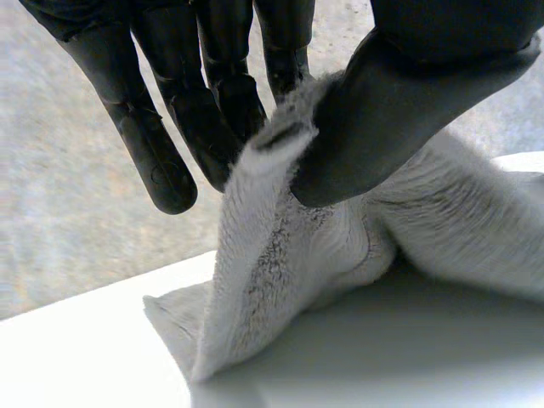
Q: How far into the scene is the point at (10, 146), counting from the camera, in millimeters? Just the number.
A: 471
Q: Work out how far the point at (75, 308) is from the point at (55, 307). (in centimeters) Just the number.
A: 5.0
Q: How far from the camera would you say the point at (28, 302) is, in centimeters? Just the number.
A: 49.0
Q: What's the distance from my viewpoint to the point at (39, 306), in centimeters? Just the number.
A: 49.6
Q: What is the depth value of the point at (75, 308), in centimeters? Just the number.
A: 45.8
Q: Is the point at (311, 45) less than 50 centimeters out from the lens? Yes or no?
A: no
